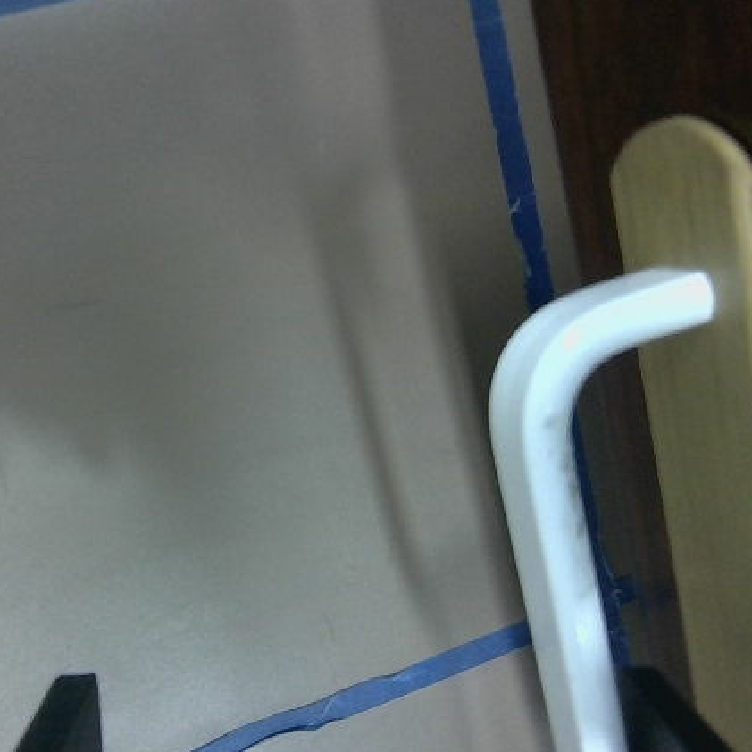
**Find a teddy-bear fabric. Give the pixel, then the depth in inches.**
Teddy-bear fabric not visible

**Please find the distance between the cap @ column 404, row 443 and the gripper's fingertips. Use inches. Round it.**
Cap not visible

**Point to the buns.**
Not found

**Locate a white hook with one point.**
column 563, row 495

